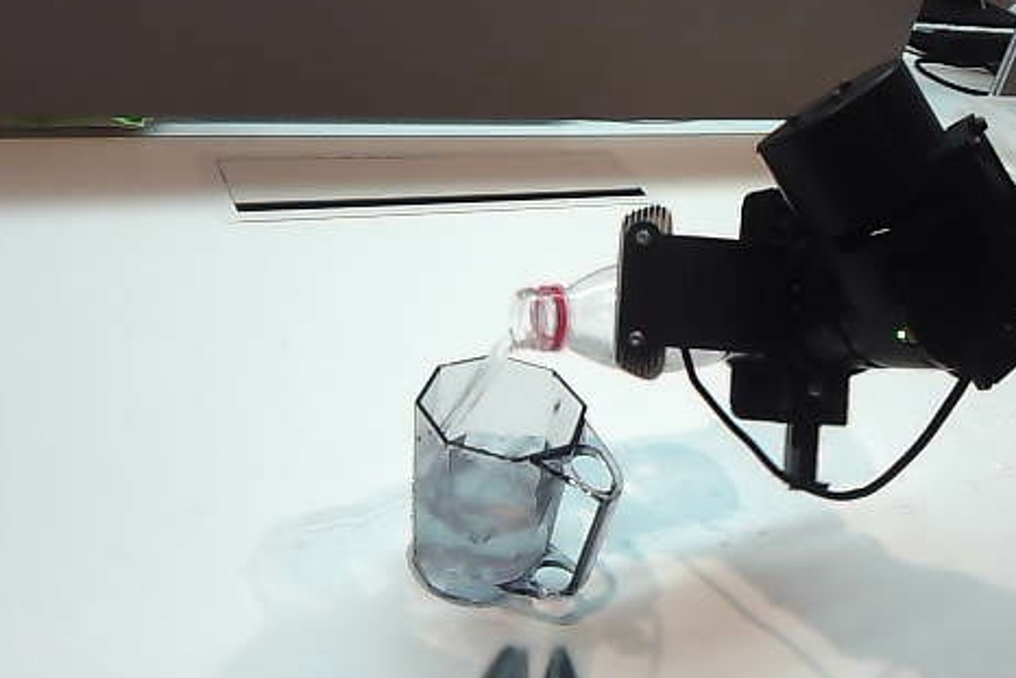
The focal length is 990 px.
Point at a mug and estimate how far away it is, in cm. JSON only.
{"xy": [504, 434], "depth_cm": 51.1}
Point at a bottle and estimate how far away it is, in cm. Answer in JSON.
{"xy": [572, 319], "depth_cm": 48.1}
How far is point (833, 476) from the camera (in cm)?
65.0
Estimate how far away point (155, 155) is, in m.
0.836
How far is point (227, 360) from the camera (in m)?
0.627
